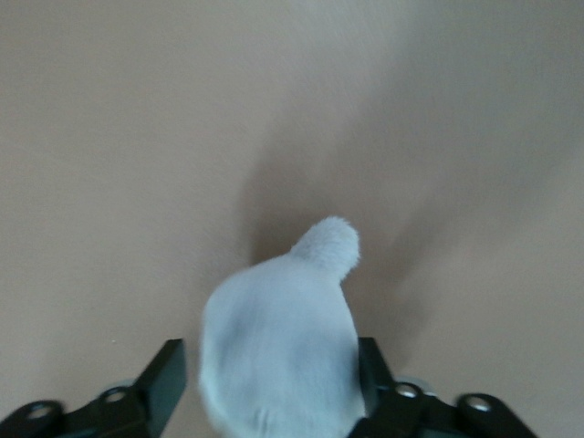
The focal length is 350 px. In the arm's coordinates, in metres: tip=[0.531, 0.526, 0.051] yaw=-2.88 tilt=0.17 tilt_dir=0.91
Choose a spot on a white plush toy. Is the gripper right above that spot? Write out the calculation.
White plush toy: at (284, 352)
Spot straight below the gripper: (271, 348)
Gap right in the picture ≈ 0.010 m
Gap up in the picture ≈ 0.014 m
Picture right, in the arm's axes = (cos(yaw), sin(yaw)) = (cos(-2.88), sin(-2.88)) = (-0.966, -0.259)
Picture up, in the arm's axes = (-sin(yaw), cos(yaw)) = (0.259, -0.966)
Move = gap right × picture right + gap up × picture up = 0.010 × (-0.966, -0.259) + 0.014 × (0.259, -0.966) = (-0.006, -0.016) m
Target = tip + move = (0.531, 0.526) + (-0.006, -0.016) = (0.525, 0.510) m
Distance to move = √((-0.006)² + (-0.016)²) = 0.017 m
Lined up (within 0.02 m)? 0.017 < 0.02, so yes
